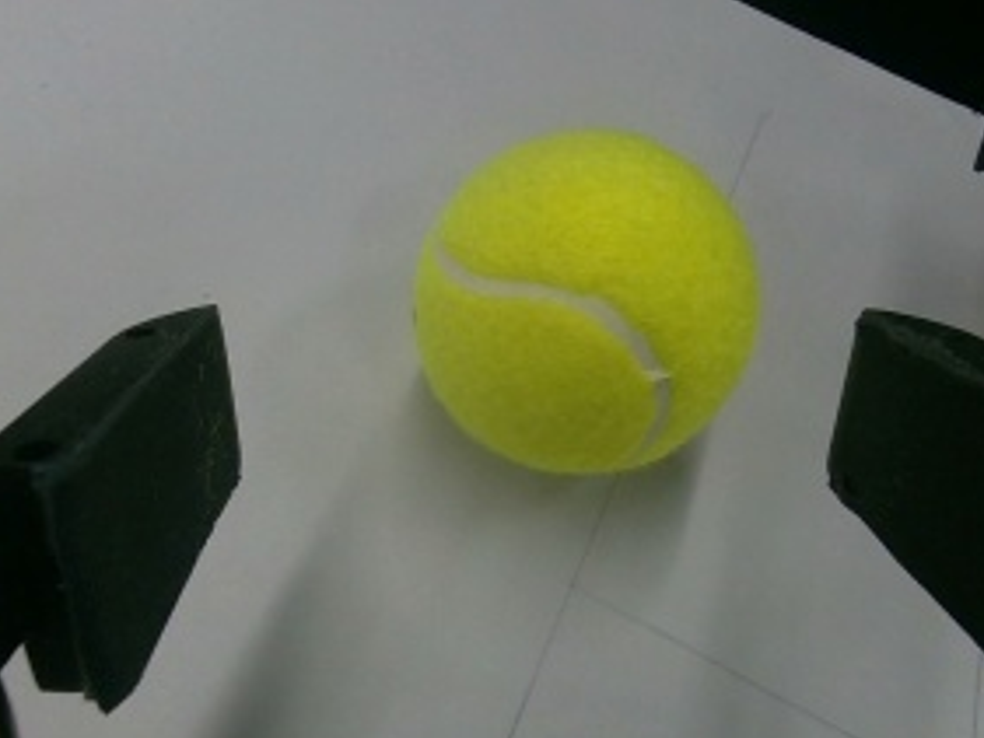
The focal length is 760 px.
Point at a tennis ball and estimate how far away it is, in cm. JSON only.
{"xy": [586, 288], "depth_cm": 12.1}
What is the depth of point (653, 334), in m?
0.12
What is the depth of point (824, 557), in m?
0.18
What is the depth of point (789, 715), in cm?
15.6
